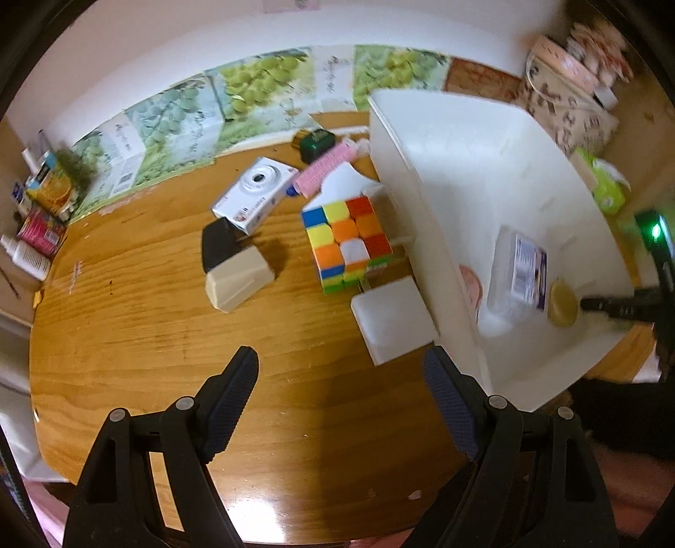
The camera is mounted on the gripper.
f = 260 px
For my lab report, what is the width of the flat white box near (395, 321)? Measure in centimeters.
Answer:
5.5
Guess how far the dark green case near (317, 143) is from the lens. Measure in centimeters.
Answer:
25.1
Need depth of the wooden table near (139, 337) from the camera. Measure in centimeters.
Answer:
21.1
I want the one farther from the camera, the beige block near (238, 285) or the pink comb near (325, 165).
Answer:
pink comb
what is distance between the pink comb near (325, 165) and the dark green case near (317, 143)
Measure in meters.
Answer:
0.027
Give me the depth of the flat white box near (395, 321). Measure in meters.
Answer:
0.191
